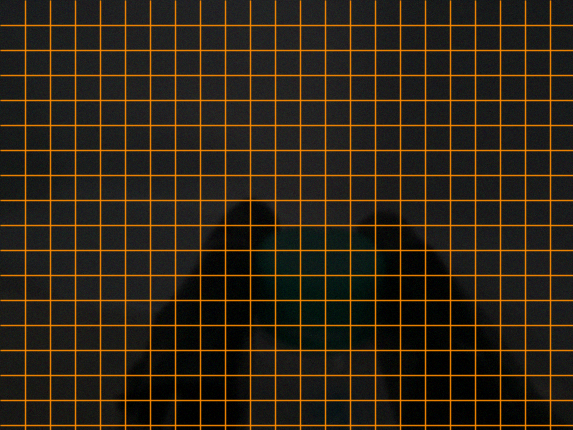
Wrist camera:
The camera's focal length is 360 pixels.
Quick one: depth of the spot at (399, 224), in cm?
That's 9.1 cm.
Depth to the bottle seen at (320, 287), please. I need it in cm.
Roughly 7.0 cm from the viewpoint.
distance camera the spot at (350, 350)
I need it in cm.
Approximately 7.6 cm.
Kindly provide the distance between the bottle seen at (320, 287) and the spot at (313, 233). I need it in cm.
Best guess: 2.1 cm.
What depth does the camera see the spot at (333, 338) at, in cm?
It's 7.2 cm away.
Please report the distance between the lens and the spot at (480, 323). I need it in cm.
Roughly 6.0 cm.
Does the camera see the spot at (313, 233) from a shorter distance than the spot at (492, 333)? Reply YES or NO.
NO
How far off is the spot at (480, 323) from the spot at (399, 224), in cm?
It comes to 3.4 cm.
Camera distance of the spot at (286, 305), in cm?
Its depth is about 7.2 cm.
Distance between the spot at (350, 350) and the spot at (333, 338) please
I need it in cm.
Straight line: 0.6 cm.
